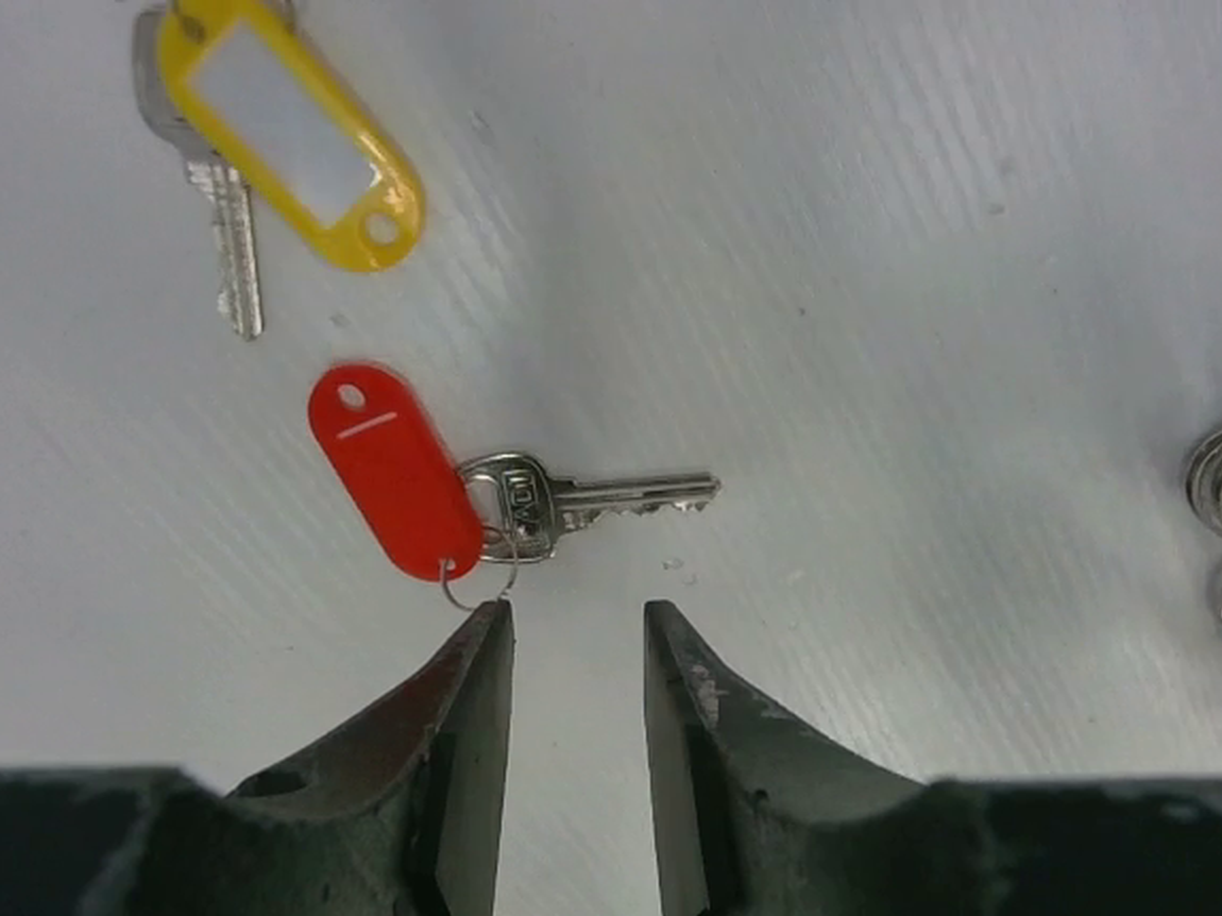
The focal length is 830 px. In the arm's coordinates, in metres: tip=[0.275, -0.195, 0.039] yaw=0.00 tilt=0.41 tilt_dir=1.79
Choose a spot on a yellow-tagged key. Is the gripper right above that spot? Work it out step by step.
Yellow-tagged key: pixel (249, 86)
Spot straight below the gripper: (585, 545)
Error right in the picture ≈ -0.052 m
Error up in the picture ≈ 0.085 m
Picture right, in the arm's axes = (cos(yaw), sin(yaw)) = (cos(0.00), sin(0.00)) = (1.000, 0.000)
Picture up, in the arm's axes = (-sin(yaw), cos(yaw)) = (0.000, 1.000)
Move = error right * picture right + error up * picture up = -0.052 * (1.000, 0.000) + 0.085 * (0.000, 1.000) = (-0.052, 0.085) m
Target = tip + move = (0.275, -0.195) + (-0.052, 0.085) = (0.223, -0.110) m
Length of the move = sqrt((-0.052)^2 + 0.085^2) = 0.100 m
Lined up (within 0.02 m)? 0.100 >= 0.02, so no
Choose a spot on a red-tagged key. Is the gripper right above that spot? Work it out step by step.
Red-tagged key: pixel (372, 430)
Spot straight below the gripper: (585, 545)
Error right in the picture ≈ -0.040 m
Error up in the picture ≈ 0.026 m
Picture right, in the arm's axes = (cos(yaw), sin(yaw)) = (cos(0.00), sin(0.00)) = (1.000, 0.000)
Picture up, in the arm's axes = (-sin(yaw), cos(yaw)) = (0.000, 1.000)
Move = error right * picture right + error up * picture up = -0.040 * (1.000, 0.000) + 0.026 * (0.000, 1.000) = (-0.040, 0.026) m
Target = tip + move = (0.275, -0.195) + (-0.040, 0.026) = (0.235, -0.169) m
Length of the move = sqrt((-0.040)^2 + 0.026^2) = 0.048 m
Lined up (within 0.02 m)? 0.048 >= 0.02, so no
